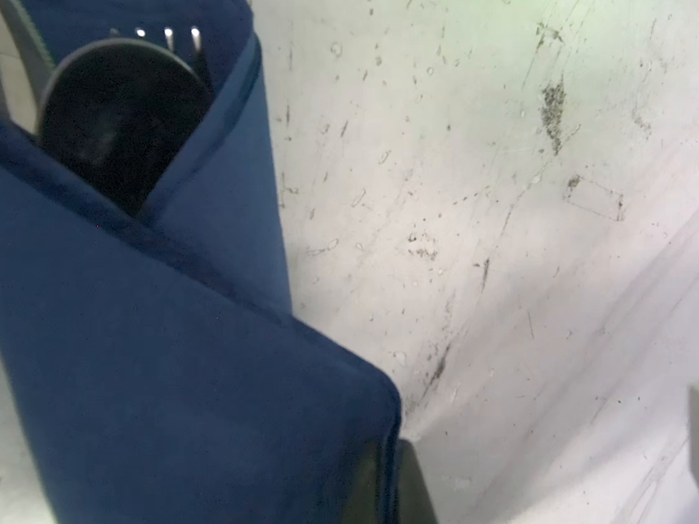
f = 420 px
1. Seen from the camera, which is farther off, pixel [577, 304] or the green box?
no green box in this image
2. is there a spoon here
yes
